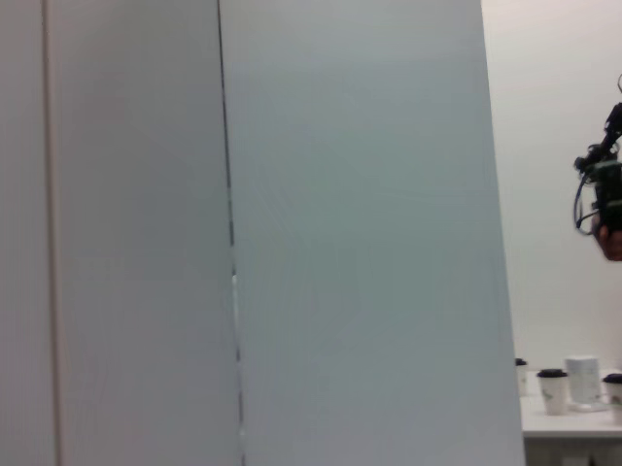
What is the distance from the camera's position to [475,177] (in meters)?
0.693

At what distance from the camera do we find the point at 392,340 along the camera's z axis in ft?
2.270

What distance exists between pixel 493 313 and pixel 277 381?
26.3cm

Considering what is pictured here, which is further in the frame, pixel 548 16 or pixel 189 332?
pixel 548 16

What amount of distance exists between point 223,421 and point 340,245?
23.4 centimetres

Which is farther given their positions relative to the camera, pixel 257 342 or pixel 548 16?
pixel 548 16

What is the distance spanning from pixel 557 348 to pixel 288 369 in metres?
1.656

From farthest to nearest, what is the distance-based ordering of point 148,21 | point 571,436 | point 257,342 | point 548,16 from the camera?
point 548,16 > point 571,436 > point 257,342 > point 148,21

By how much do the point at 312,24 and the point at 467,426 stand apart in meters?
0.501

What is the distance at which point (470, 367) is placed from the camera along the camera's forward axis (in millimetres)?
693

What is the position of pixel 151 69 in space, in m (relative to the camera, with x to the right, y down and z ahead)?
(-0.149, -0.162, 0.581)

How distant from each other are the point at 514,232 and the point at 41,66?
182.1 cm

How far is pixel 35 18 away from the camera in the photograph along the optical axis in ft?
1.606

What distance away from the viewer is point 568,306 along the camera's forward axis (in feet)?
6.707

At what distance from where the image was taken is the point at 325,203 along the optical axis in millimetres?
690

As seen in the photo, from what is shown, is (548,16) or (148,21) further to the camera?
(548,16)

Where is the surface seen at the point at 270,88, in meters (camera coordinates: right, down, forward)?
(-0.039, -0.170, 0.686)

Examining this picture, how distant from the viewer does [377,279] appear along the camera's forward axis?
691 millimetres

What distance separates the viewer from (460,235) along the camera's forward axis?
692mm

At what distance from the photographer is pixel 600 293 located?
2.019 metres

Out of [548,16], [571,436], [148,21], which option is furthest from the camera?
[548,16]

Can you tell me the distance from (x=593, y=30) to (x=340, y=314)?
1599 mm

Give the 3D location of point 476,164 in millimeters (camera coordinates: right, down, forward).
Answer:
(200, -83, 693)
